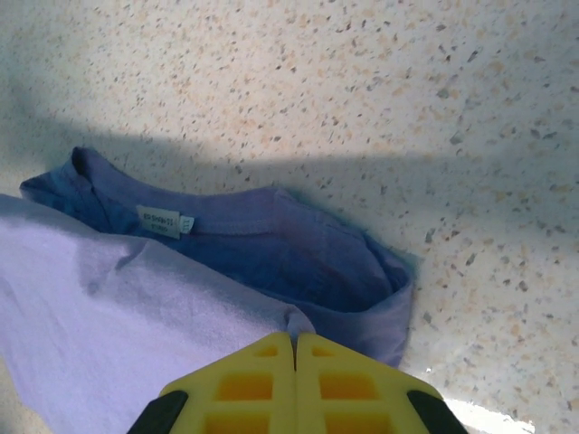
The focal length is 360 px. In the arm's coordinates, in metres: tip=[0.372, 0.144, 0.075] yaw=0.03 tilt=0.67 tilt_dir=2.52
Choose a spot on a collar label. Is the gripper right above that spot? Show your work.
Collar label: pixel (165, 221)
Where the gripper would land: (354, 310)
Offset right in the picture ~ -0.127 m
Offset up in the picture ~ 0.026 m
Picture right, in the arm's axes = (cos(yaw), sin(yaw)) = (cos(0.03), sin(0.03)) = (1.000, 0.030)
Picture up, in the arm's axes = (-sin(yaw), cos(yaw)) = (-0.030, 1.000)
Move = offset right * picture right + offset up * picture up = -0.127 * (1.000, 0.030) + 0.026 * (-0.030, 1.000) = (-0.128, 0.022) m
Target = tip + move = (0.372, 0.144) + (-0.128, 0.022) = (0.244, 0.166) m
Length of the move = sqrt((-0.128)**2 + 0.022**2) = 0.130 m
Lined up (within 0.02 m)? 0.130 >= 0.02, so no
